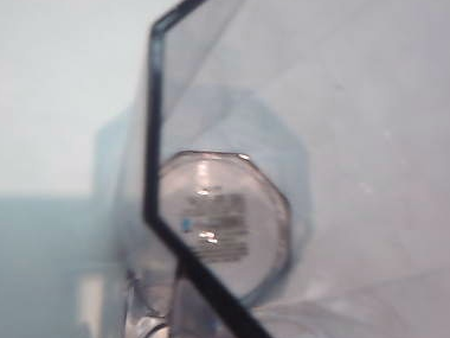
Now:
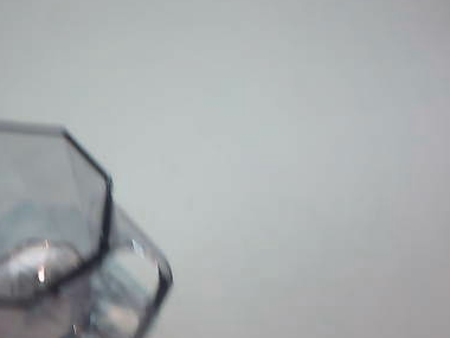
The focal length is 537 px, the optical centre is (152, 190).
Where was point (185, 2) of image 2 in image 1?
out of view
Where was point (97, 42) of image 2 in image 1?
out of view
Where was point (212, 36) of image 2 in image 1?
out of view
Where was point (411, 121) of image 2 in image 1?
out of view
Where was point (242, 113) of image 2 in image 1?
out of view
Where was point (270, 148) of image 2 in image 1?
out of view
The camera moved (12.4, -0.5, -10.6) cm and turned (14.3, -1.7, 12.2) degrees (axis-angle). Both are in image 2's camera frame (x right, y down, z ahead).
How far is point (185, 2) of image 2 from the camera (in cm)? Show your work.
Match in image 1: out of view, so can't triangulate
Depth by eye ≈ 40.5 cm
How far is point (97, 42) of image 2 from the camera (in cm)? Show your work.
Match in image 1: out of view, so can't triangulate
Depth by eye ≈ 37.9 cm
